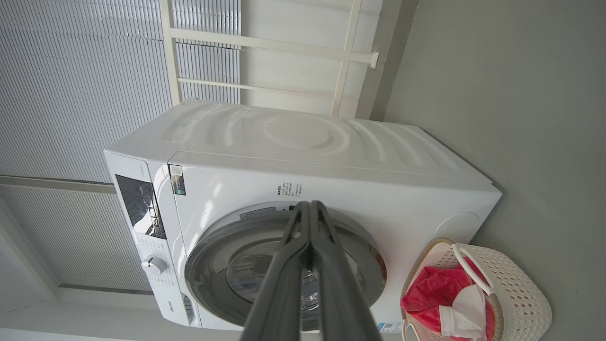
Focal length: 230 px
From the lens, the washing machine at 303,157 is about 503mm away.
The point at 421,271 sits 561mm from the camera.
Taking depth into account, the white railing at 267,44 and the washing machine at 303,157 are 819mm apart.
Behind the basket at 516,293, at a greater camera distance, sits the point at 391,150, by 220mm.
Seen from the camera, the point at 501,74 lies at a depth of 516mm.
Measured in 3D, the distance from the point at 391,150 to the point at 483,206 is 232mm.
A string stretched from the point at 332,45 to the basket at 516,293 would measure 1135mm.
